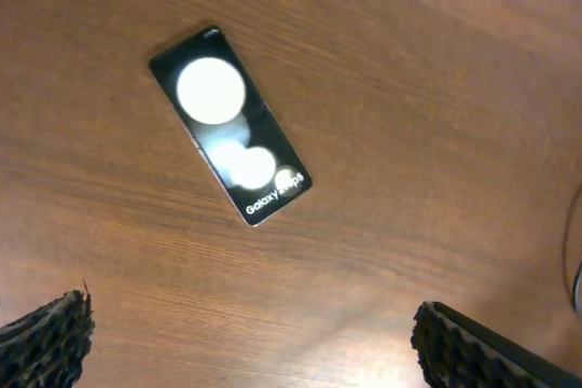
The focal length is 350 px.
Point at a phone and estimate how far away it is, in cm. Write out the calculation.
Position in the image: (198, 70)
Endpoints: (181, 42), (280, 207)
Apparent size = sqrt((280 - 181)**2 + (207 - 42)**2) = 192 px
Actual size ~ 16.6 cm
Distance from the camera = focal length * actual size / apparent size = 350 * 16.6 / 192 = 30.3 cm
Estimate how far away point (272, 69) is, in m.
0.317
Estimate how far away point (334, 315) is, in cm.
33.1
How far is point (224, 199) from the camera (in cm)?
30.9
